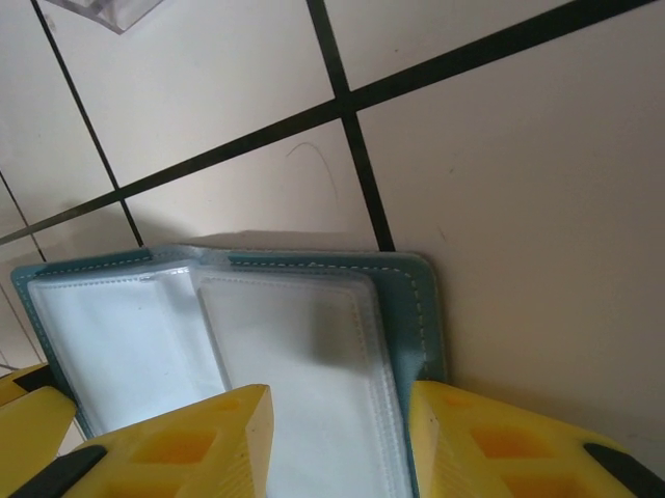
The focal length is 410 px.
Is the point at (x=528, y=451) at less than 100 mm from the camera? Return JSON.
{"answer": true}
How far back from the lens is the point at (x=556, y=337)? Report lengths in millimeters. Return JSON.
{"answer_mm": 76}
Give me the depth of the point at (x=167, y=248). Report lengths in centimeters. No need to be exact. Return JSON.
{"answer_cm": 13}
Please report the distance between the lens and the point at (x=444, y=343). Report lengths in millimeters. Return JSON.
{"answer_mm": 89}
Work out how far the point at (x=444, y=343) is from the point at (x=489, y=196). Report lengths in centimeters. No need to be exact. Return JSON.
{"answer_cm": 3}
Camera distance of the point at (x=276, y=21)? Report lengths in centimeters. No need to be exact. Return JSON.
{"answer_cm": 8}
